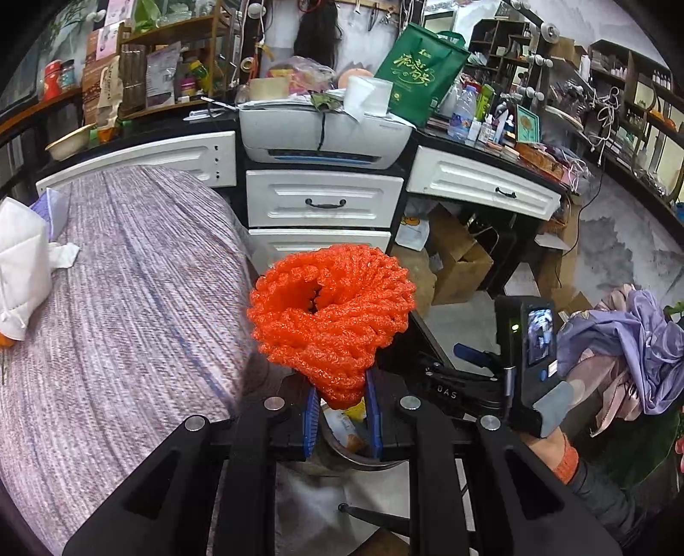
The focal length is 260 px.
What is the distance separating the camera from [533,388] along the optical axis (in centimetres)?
15.5

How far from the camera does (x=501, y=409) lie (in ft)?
0.543

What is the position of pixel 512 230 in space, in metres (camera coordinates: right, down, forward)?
(0.856, -0.287, 1.100)

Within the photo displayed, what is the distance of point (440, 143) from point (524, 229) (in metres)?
0.780

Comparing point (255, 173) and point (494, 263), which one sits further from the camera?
point (494, 263)

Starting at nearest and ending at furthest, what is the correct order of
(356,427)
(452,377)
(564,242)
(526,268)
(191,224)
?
(452,377), (191,224), (356,427), (564,242), (526,268)

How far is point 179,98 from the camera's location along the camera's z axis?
0.545 metres

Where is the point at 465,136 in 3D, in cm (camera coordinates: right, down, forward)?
(39.4, -48.3, 67.5)

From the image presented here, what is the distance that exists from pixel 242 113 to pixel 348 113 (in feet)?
0.781

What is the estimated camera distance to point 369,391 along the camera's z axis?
3.33 inches

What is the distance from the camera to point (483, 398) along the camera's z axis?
17.5cm

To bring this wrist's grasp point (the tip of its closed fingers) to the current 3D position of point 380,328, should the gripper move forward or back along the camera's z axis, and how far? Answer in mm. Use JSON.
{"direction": "back", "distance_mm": 25}

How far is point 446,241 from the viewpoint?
3.530 feet

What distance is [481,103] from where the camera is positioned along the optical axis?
796mm

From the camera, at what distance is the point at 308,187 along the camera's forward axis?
0.663 meters

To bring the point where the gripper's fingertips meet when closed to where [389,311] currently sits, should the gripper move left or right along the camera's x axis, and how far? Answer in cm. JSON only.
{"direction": "right", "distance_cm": 2.0}

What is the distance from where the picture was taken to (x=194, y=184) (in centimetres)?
29.6

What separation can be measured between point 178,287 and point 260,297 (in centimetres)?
11.0

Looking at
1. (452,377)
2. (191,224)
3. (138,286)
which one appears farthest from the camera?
(191,224)

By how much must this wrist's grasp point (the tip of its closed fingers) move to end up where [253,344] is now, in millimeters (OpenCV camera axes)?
(-60, 4, 37)

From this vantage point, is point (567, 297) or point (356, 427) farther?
point (567, 297)

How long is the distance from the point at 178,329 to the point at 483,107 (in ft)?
4.086

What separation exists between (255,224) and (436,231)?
796mm

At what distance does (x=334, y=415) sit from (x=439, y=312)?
0.848 meters

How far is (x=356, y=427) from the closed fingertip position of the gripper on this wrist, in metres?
0.453

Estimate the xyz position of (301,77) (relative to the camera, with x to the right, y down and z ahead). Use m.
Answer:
(-0.116, -0.585, 0.554)

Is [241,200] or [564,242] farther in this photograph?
[564,242]
